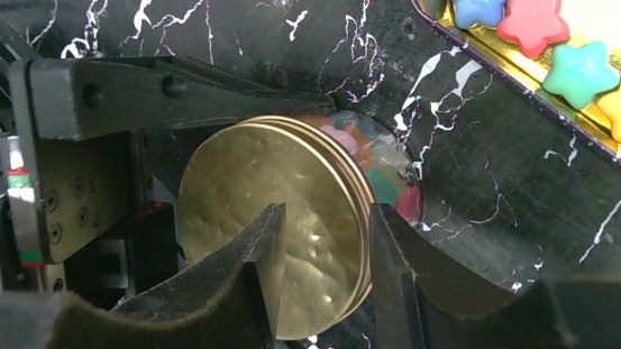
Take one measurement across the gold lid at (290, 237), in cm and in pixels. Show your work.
Physical size ≈ 7.9 cm
Opposite edges: (195, 153), (356, 295)
Apparent size = √((356 − 195)² + (295 − 153)²) = 215 px
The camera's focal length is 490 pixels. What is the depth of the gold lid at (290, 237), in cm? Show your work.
Depth = focal length × physical size / apparent size = 490 × 7.9 / 215 = 18.0 cm
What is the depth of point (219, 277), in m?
0.087
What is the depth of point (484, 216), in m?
0.205
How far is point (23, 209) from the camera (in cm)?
14.0
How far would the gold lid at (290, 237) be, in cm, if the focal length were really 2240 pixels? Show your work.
Depth = focal length × physical size / apparent size = 2240 × 7.9 / 215 = 82.3 cm
